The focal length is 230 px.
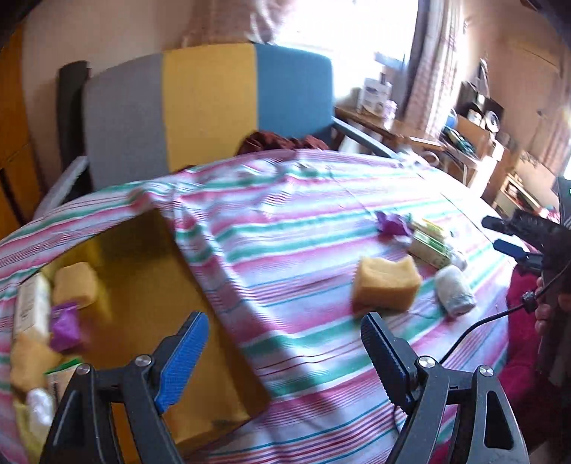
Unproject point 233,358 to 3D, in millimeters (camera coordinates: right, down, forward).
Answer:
(-51, 123, 196)

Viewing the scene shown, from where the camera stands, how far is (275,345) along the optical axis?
0.645 feet

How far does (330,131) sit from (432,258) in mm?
875

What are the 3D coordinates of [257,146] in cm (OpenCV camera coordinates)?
(-8.3, -25.6, 65.6)

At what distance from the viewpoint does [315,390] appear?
0.169 m

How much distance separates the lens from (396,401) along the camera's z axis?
0.194 feet

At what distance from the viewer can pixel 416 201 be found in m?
0.489

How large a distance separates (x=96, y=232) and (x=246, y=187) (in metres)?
0.298

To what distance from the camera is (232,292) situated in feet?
0.786

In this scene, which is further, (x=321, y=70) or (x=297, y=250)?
(x=321, y=70)

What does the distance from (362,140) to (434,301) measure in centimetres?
77.1

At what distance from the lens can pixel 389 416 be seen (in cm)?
15.1

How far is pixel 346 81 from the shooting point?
3.906 feet

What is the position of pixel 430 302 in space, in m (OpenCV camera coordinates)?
(0.204, 0.095, 0.266)

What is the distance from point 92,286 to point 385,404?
0.362m

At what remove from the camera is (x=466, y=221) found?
463 millimetres

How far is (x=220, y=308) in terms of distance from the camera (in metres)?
0.237

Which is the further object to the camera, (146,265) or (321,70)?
(321,70)

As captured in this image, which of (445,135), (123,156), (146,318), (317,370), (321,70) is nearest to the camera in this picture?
(317,370)

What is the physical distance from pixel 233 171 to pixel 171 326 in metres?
0.320

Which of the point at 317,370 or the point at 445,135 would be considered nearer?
the point at 317,370

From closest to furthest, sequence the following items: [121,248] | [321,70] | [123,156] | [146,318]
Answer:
[146,318] → [121,248] → [123,156] → [321,70]

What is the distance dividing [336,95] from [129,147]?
1168 millimetres
